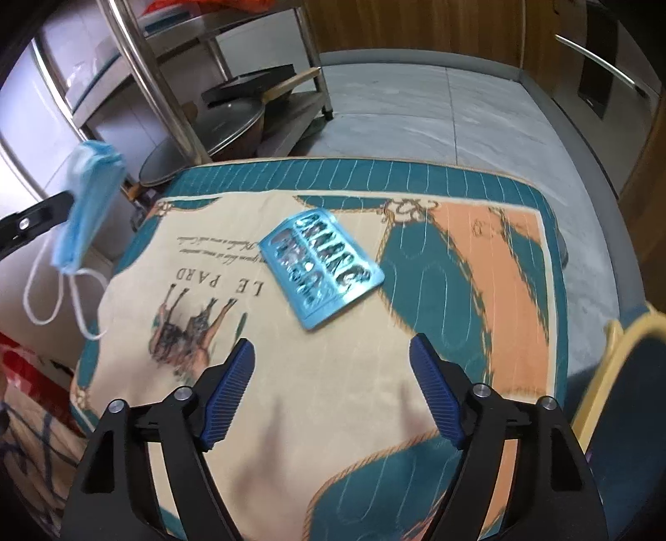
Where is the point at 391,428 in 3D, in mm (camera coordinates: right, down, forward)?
(35, 94, 133)

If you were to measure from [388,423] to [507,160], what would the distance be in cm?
71.9

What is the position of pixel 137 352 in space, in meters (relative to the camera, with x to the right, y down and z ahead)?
(-0.198, 0.078, 0.194)

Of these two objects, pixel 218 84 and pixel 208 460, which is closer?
pixel 208 460

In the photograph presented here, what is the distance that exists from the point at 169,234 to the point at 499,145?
2.693 feet

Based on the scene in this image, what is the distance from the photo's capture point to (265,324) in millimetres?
187

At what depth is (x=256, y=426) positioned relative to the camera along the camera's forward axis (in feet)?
0.487

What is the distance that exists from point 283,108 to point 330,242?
63.2cm

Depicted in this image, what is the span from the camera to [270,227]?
0.232m

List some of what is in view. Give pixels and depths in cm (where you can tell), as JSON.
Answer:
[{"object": "yellow-rimmed chair", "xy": [624, 395]}, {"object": "empty blue blister pack", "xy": [323, 266], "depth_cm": 19.0}, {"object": "cushion", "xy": [333, 395], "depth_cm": 15.2}]

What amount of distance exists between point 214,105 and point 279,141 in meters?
0.330

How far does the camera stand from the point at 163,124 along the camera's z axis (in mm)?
254

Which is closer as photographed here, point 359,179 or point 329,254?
point 329,254

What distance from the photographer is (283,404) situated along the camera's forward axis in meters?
0.154

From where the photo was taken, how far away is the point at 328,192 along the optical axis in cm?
23.7

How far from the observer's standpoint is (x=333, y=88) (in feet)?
3.026

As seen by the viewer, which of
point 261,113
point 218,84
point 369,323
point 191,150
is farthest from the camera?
point 218,84

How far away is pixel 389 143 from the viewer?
0.631 m
